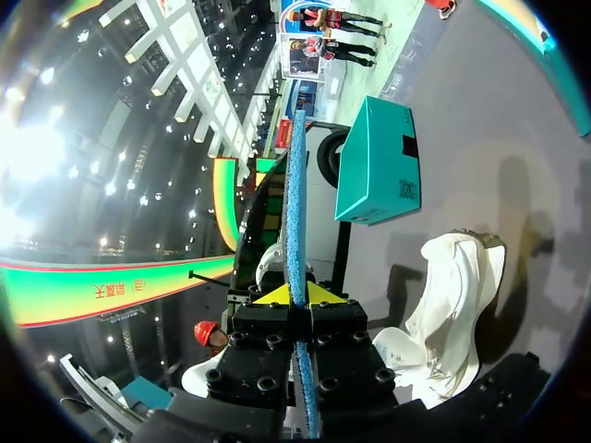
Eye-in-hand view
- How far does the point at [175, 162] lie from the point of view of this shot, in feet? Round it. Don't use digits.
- eighteen feet
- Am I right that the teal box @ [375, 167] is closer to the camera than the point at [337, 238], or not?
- yes
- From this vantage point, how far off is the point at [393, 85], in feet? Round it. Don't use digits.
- two feet
